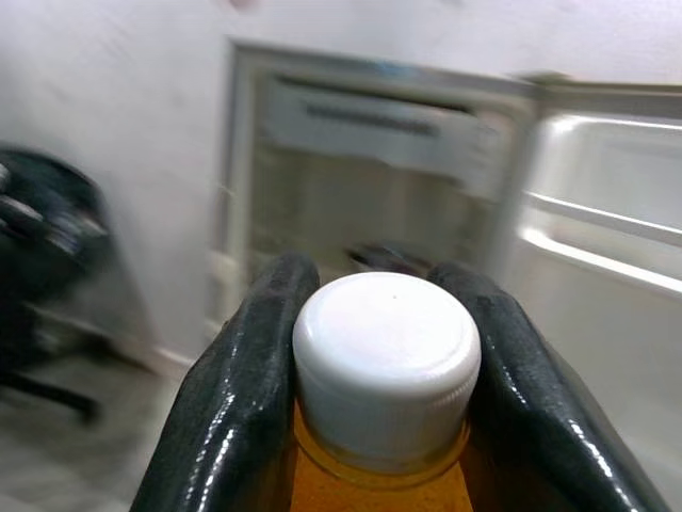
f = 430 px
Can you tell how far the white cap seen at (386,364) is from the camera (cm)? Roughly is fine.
6 centimeters.

